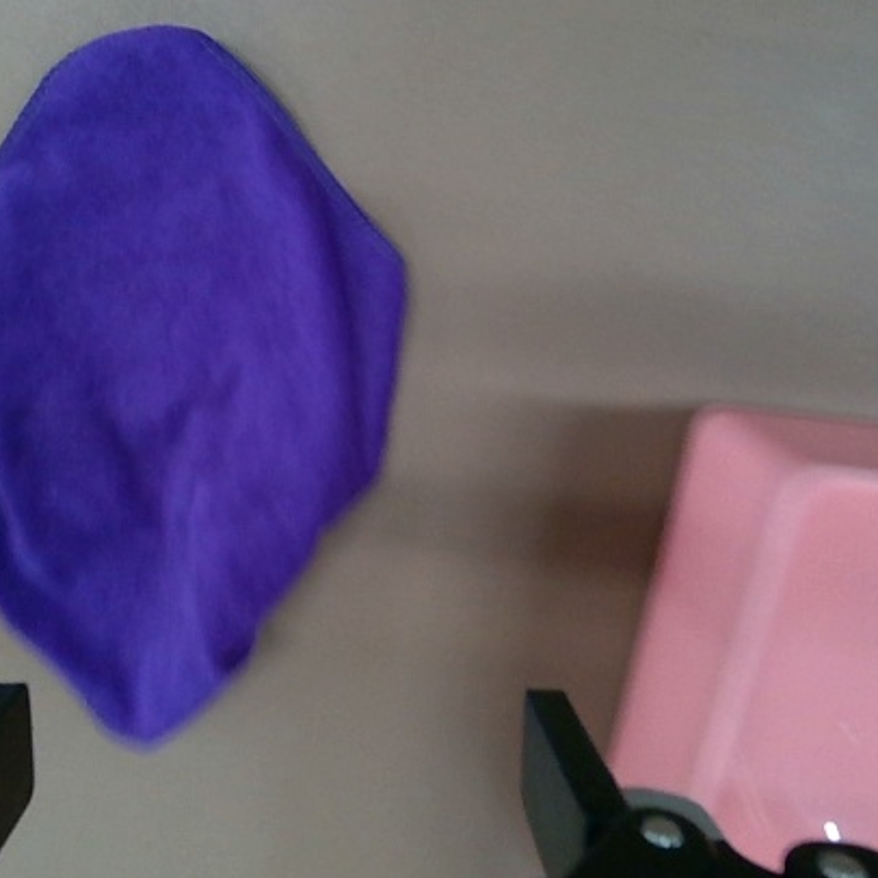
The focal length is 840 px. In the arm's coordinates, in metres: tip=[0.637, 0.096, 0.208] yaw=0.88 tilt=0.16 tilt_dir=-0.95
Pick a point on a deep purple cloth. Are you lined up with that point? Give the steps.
Deep purple cloth: at (178, 299)
Where the gripper would land: (328, 421)
Gap right in the picture ≈ -0.064 m
Gap up in the picture ≈ 0.049 m
Picture right, in the arm's axes = (cos(yaw), sin(yaw)) = (cos(0.88), sin(0.88)) = (0.637, 0.771)
Picture up, in the arm's axes = (-sin(yaw), cos(yaw)) = (-0.771, 0.637)
Move = gap right × picture right + gap up × picture up = -0.064 × (0.637, 0.771) + 0.049 × (-0.771, 0.637) = (-0.079, -0.018) m
Goal = tip + move = (0.637, 0.096) + (-0.079, -0.018) = (0.558, 0.078) m
Distance to move = √((-0.079)² + (-0.018)²) = 0.081 m
Lined up (within 0.02 m)? 0.081 ≥ 0.02, so no
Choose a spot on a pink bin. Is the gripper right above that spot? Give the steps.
Pink bin: at (827, 684)
Where the gripper would land: (328, 421)
Gap right in the picture ≈ 0.234 m
Gap up in the picture ≈ -0.137 m
Picture right, in the arm's axes = (cos(yaw), sin(yaw)) = (cos(0.88), sin(0.88)) = (0.637, 0.771)
Picture up, in the arm's axes = (-sin(yaw), cos(yaw)) = (-0.771, 0.637)
Move = gap right × picture right + gap up × picture up = 0.234 × (0.637, 0.771) + (-0.137) × (-0.771, 0.637) = (0.255, 0.093) m
Goal = tip + move = (0.637, 0.096) + (0.255, 0.093) = (0.892, 0.189) m
Distance to move = √(0.255² + 0.093²) = 0.271 m
Lined up (within 0.02 m)? 0.271 ≥ 0.02, so no
